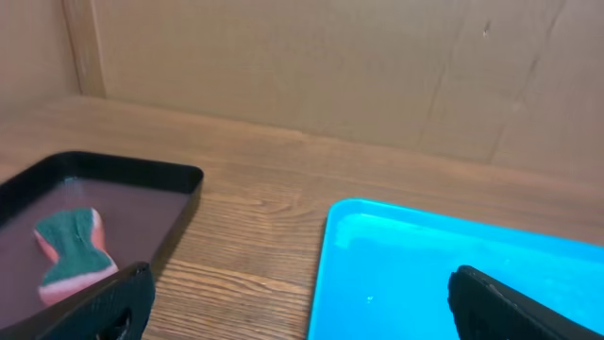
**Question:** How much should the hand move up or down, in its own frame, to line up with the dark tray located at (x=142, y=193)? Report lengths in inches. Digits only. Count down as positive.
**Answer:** 4.7

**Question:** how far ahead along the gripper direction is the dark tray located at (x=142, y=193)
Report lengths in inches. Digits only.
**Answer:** 10.1

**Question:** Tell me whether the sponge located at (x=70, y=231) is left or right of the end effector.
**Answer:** left

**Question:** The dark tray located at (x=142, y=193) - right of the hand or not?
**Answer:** no

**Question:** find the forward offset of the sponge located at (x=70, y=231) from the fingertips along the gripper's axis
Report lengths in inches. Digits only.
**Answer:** 6.1

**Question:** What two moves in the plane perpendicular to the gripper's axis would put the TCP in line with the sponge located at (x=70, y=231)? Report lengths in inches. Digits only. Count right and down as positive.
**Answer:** [-8.4, 4.0]

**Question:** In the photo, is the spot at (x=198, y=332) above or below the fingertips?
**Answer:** below

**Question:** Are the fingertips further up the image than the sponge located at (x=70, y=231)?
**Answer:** no

